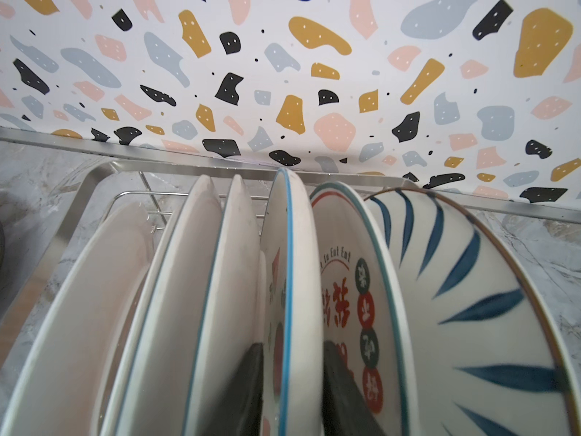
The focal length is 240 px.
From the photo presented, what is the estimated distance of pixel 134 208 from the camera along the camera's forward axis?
0.552 feet

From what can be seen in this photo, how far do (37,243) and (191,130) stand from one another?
0.23 m

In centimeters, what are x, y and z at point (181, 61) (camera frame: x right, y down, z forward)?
(-12.8, -17.2, 28.5)

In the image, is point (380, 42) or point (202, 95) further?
point (202, 95)

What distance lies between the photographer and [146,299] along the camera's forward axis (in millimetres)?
81

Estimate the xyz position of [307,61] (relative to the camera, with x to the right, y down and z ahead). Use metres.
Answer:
(0.019, -0.161, 0.268)

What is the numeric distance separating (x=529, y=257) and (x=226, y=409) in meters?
0.43

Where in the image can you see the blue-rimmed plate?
(291, 264)

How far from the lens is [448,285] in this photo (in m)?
0.13

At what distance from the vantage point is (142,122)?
367 millimetres

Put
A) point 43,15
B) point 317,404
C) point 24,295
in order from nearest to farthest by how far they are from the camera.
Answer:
1. point 317,404
2. point 24,295
3. point 43,15

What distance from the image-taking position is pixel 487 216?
35.2 centimetres

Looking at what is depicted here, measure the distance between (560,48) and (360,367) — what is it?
33.0 cm

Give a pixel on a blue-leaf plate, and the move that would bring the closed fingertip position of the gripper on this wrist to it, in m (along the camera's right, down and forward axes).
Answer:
(478, 302), offset (0.087, -0.013, 0.018)

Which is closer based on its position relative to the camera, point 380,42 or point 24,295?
point 24,295

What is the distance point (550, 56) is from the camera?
232 mm

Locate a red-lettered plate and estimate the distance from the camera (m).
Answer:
(357,302), 0.116 m

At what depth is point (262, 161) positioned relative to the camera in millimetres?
402

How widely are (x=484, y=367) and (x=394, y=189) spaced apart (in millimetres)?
106

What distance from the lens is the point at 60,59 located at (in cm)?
30.0
